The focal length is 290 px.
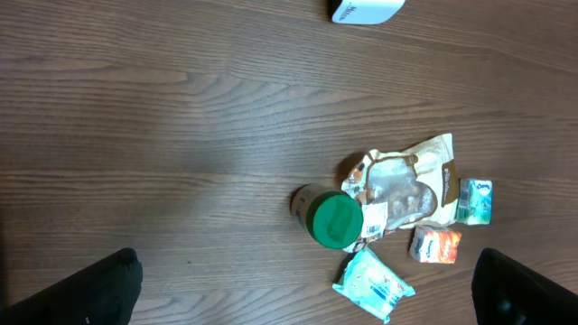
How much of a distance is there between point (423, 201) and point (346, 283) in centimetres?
16.8

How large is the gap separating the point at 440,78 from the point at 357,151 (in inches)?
7.40

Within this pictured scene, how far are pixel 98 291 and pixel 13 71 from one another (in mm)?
357

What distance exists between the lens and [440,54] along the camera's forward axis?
46.5 cm

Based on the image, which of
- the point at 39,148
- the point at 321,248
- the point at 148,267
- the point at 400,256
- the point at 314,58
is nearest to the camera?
the point at 39,148

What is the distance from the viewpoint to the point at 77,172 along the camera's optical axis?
33.0 cm

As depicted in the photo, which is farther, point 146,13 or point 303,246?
point 303,246

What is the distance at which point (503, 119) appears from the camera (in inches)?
20.37

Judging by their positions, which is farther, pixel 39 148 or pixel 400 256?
pixel 400 256

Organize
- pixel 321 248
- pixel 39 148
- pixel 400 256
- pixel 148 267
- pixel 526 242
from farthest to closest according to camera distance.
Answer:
pixel 526 242
pixel 400 256
pixel 321 248
pixel 148 267
pixel 39 148

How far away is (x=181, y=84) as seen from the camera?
35.6cm

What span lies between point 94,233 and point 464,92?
0.577 meters

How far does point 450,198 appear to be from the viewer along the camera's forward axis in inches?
18.73

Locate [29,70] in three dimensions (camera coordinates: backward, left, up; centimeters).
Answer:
(-31.0, 27.9, 9.9)

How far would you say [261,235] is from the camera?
0.401m

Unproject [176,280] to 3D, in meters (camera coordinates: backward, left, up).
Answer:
(-0.373, 0.146, -0.150)

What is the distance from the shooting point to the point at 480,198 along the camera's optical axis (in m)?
0.474

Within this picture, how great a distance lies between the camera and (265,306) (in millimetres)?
412

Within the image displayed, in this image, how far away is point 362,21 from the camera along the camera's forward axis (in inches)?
16.03

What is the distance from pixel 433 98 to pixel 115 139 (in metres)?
0.458

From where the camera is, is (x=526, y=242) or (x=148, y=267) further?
(x=526, y=242)

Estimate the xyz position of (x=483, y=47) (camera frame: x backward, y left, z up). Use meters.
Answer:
(-0.491, -0.326, 0.196)

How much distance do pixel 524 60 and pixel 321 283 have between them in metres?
0.527
